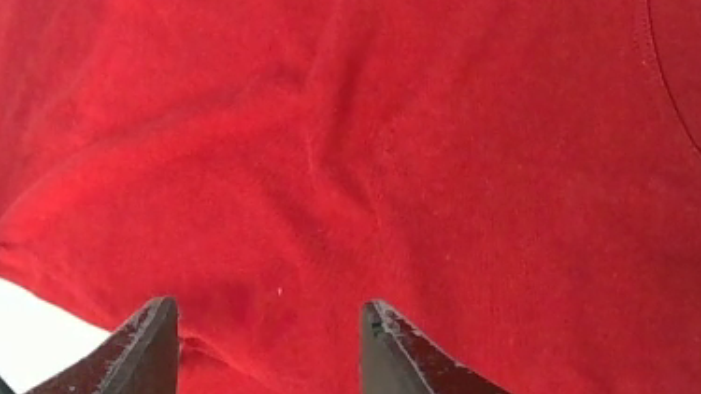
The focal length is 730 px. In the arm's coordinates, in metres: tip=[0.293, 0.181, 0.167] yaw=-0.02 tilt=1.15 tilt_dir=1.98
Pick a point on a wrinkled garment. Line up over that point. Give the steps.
Wrinkled garment: pixel (415, 55)
Going straight down, the gripper lands at: (552, 301)
Gap right in the image ≈ -0.051 m
Gap up in the image ≈ 0.099 m
Image right, in the arm's axes = (cos(yaw), sin(yaw)) = (cos(-0.02), sin(-0.02)) = (1.000, -0.020)
Image up, in the arm's axes = (-sin(yaw), cos(yaw)) = (0.020, 1.000)
Move = gap right × image right + gap up × image up = -0.051 × (1.000, -0.020) + 0.099 × (0.020, 1.000) = (-0.049, 0.100) m
New position = tip + move = (0.293, 0.181) + (-0.049, 0.100) = (0.244, 0.281) m
Distance to move = √((-0.049)² + 0.100²) = 0.111 m
Lined up already (within 0.02 m)? 0.111 ≥ 0.02, so no
